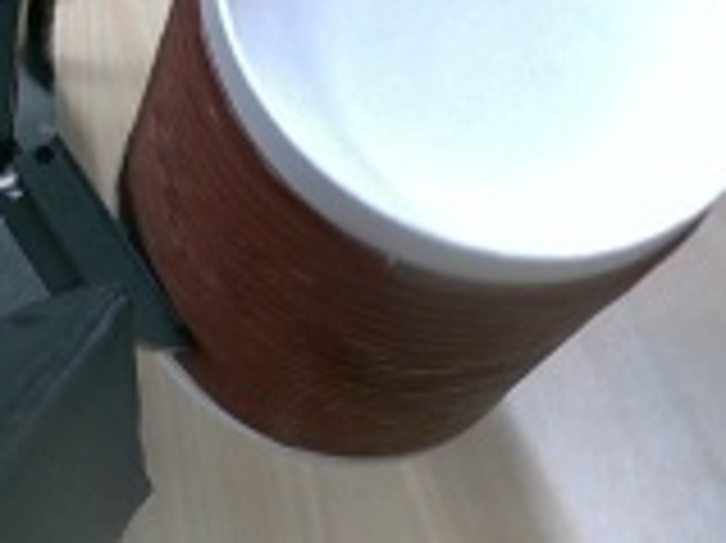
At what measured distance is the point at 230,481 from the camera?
250 millimetres

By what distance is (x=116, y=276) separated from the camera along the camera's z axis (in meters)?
0.16

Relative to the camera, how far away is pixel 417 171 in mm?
97

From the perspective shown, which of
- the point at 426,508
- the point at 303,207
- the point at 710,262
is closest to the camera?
the point at 303,207

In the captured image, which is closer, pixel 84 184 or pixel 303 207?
pixel 303 207

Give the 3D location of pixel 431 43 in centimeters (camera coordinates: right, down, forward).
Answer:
(0.7, -2.3, 10.1)

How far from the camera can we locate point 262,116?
92 millimetres

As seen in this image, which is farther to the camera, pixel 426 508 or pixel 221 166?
pixel 426 508

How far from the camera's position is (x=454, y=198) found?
96mm

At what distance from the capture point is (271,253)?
11.3cm

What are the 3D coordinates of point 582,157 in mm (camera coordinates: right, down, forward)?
(22, -12, 99)

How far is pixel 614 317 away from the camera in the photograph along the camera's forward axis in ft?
0.85

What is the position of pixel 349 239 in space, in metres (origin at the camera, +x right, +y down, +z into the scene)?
(-0.001, -0.003, 0.097)

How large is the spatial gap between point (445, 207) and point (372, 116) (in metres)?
0.01

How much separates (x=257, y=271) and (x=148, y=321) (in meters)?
0.05

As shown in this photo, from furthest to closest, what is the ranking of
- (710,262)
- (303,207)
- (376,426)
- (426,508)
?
(710,262)
(426,508)
(376,426)
(303,207)

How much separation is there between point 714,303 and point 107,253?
0.16 meters

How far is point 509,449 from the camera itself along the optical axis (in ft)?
0.78

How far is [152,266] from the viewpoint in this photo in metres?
0.15

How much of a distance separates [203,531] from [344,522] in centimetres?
3.5

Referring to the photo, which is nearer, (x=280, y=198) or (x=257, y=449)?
(x=280, y=198)
